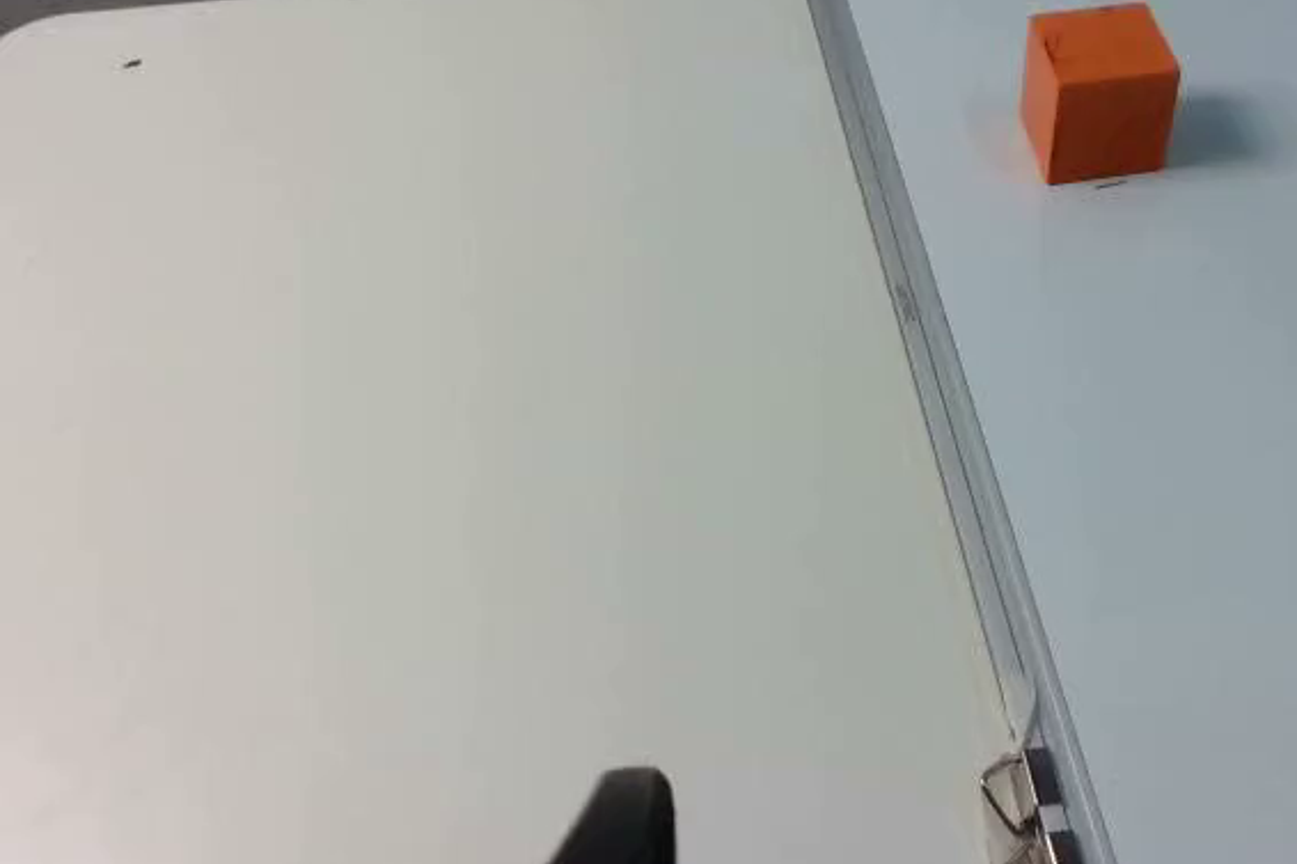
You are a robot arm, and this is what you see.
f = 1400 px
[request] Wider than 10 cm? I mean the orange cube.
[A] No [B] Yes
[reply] A
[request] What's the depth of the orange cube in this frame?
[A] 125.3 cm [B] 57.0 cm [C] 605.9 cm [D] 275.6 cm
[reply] B
